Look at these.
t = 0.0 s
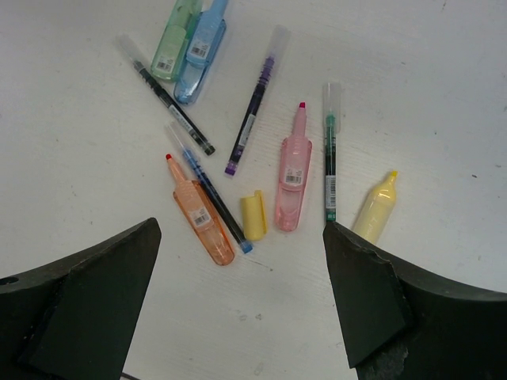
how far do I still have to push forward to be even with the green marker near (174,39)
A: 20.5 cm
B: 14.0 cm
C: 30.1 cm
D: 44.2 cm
A
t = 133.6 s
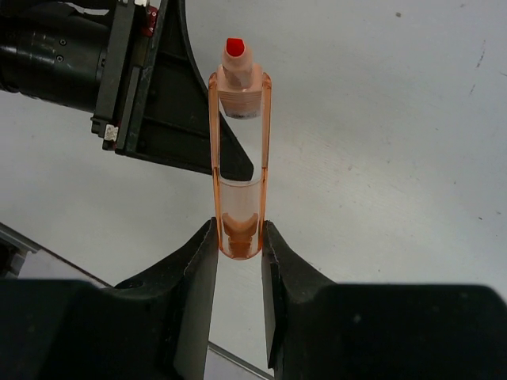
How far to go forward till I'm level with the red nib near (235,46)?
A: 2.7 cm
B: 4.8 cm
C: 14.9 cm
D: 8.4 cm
A
